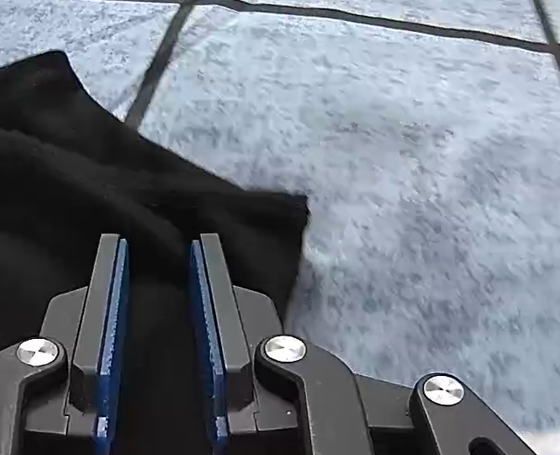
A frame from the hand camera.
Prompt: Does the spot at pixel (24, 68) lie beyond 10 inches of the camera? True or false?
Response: false

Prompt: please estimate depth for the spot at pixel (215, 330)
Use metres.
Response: Depth: 0.089 metres.

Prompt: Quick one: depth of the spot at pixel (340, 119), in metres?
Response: About 0.168 metres.

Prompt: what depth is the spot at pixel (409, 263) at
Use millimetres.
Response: 143 millimetres or so.

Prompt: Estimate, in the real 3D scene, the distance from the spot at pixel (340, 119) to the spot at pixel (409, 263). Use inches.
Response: About 2.2 inches, straight-line.

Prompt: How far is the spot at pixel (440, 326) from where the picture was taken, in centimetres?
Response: 13.4 centimetres from the camera.

